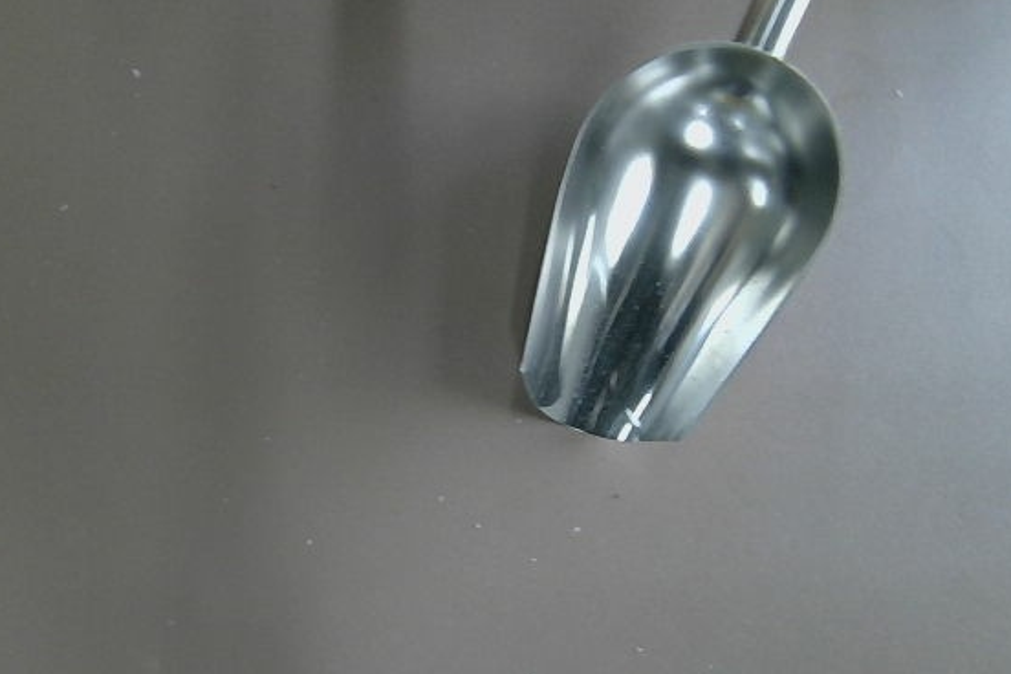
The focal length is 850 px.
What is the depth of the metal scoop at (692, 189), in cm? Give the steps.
Physical span: about 9.5 cm
Endpoints: (572, 155), (825, 228)
Apparent span = sqrt((825 - 572)^2 + (228 - 155)^2) = 263 px
Distance = focal length * physical span / apparent span = 850 * 9.5 / 263 = 30.7 cm
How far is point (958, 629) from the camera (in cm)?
35.9
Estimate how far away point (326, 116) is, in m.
0.32
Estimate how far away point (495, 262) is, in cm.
33.3
